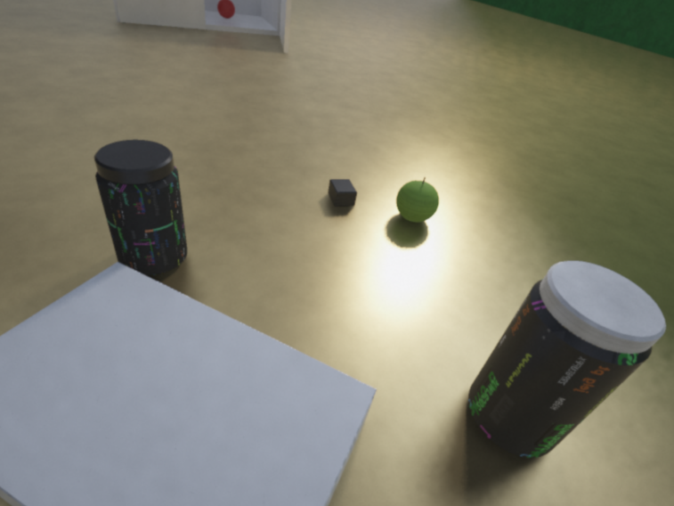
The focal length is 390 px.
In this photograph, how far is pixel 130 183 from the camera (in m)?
0.335

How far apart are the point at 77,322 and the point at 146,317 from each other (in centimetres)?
4.7

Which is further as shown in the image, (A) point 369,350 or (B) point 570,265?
(A) point 369,350

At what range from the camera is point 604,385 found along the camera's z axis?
0.241 m

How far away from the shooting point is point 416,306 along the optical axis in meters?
0.424

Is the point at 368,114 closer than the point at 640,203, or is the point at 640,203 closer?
the point at 640,203

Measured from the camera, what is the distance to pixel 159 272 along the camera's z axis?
0.399 metres

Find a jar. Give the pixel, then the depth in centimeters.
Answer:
(563, 356), 24.0 centimeters

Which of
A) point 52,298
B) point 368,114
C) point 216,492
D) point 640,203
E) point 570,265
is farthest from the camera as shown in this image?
point 368,114

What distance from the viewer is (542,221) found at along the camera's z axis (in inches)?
24.24

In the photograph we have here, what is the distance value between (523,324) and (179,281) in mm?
323

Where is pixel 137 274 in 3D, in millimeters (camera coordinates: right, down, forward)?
(-174, 19, 343)

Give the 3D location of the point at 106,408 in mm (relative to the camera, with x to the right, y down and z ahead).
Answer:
(-147, 99, 250)

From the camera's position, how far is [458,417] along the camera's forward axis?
32.8cm

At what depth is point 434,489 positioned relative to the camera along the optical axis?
281mm

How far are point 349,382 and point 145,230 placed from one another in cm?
23.3

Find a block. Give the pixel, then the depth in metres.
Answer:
(342,192), 0.547 metres

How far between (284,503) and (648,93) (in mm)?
2090

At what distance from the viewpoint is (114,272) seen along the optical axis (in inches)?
13.46
